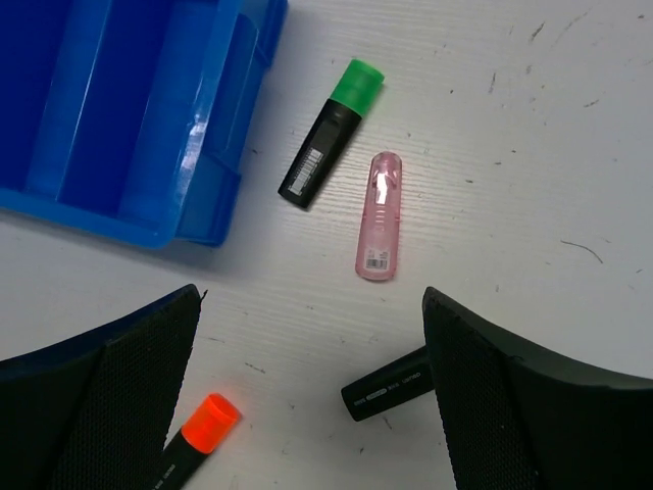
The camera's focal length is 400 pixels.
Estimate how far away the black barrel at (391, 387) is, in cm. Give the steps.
Physical size ≈ 2.5 cm
Edge pixels: (381, 367), (400, 403)
Apparent size = √((400 - 381)² + (403 - 367)²) = 41 px
Distance = focal length · physical size / apparent size = 400 · 2.5 / 41 = 24.4 cm
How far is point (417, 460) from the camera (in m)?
0.264
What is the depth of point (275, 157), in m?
0.285
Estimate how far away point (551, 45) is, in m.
0.263
